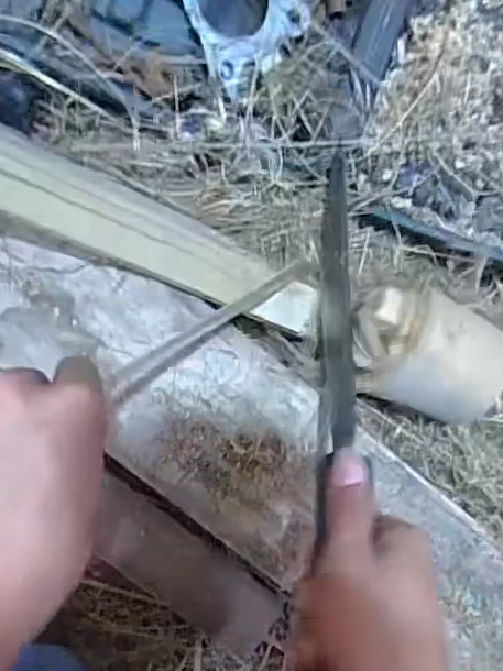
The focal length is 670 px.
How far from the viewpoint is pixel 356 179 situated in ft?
1.669

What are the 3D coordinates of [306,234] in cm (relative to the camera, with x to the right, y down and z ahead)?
(4.0, -7.1, 48.9)

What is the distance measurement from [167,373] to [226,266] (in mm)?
77

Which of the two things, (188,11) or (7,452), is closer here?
(7,452)

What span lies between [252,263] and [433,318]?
12.1 cm

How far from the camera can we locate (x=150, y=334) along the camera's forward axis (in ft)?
1.387

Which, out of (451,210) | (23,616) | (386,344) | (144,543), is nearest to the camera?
(23,616)

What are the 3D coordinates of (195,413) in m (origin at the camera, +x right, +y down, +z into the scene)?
(-0.036, 0.050, 0.425)

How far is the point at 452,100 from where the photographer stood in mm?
525

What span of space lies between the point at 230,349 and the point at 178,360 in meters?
0.034

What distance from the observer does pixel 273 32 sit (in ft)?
1.596

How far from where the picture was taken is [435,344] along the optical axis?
42.2 centimetres

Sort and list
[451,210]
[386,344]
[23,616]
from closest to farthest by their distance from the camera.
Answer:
[23,616], [386,344], [451,210]

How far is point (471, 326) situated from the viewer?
17.87 inches

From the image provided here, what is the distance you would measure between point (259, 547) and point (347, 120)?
12.12 inches

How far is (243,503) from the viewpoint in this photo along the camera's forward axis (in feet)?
1.387

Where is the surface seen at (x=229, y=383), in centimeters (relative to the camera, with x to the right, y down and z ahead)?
(-1.4, 3.1, 42.7)

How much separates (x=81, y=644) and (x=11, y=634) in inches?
10.53

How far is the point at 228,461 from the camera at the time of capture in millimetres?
423

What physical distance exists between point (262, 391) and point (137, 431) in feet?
0.276

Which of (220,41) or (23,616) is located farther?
(220,41)

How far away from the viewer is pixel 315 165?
49.5cm

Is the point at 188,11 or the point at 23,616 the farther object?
the point at 188,11
